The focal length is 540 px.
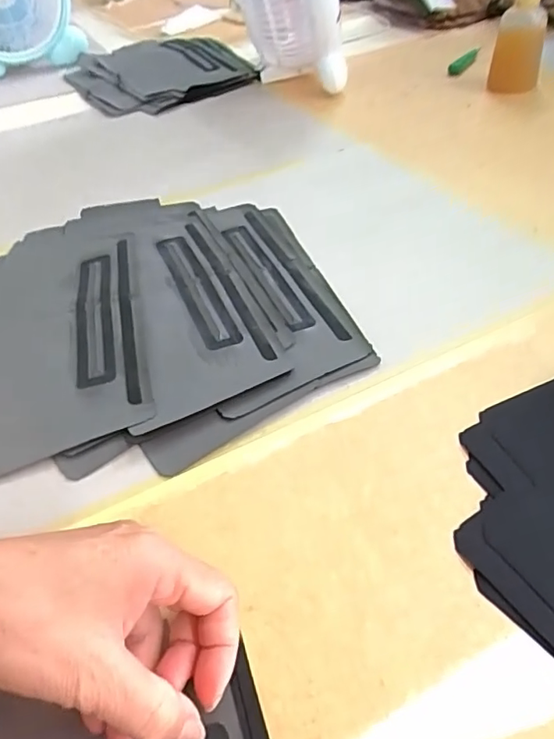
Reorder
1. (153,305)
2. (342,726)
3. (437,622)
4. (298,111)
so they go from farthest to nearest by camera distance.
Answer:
(298,111) > (153,305) > (437,622) > (342,726)

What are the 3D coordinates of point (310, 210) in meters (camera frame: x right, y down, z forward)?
(0.039, -0.184, 0.629)

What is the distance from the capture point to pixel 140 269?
475mm

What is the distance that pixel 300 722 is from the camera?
23.3cm

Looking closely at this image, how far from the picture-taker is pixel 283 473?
0.327 meters

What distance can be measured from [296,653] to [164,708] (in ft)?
0.226

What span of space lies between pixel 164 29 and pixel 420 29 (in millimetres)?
456

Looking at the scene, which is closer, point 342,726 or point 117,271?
point 342,726

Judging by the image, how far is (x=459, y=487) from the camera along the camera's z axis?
311mm

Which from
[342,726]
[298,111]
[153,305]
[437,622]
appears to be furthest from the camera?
[298,111]

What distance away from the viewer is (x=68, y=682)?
0.644 ft

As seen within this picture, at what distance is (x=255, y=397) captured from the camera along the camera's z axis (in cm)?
36.7

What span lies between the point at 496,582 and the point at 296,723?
4.58 inches

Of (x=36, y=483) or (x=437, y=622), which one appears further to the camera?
(x=36, y=483)

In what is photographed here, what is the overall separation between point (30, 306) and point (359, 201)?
0.375 metres

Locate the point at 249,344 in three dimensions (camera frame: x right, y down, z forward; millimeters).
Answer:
(-21, -18, 406)

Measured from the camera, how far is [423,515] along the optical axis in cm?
29.9

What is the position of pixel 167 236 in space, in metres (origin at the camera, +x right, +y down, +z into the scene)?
(-0.107, -0.130, 0.531)

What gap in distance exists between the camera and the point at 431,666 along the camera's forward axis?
24.5cm

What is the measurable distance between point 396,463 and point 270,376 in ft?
0.349

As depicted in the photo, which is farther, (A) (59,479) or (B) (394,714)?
(A) (59,479)

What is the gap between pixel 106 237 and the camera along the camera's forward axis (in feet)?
1.759

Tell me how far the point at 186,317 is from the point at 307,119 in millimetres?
417
